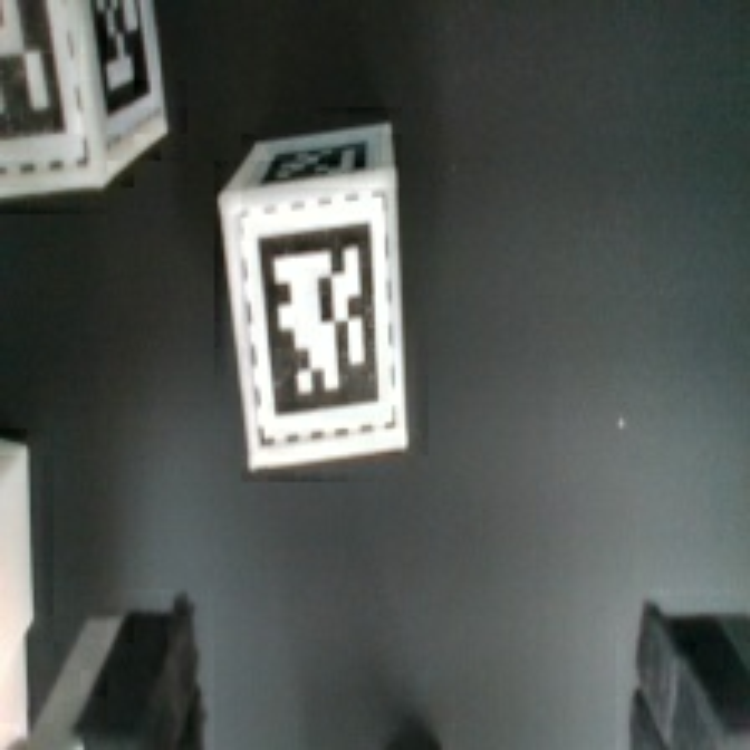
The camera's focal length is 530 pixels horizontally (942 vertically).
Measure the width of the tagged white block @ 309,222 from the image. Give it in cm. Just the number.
3
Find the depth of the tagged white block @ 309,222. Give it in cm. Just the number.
9
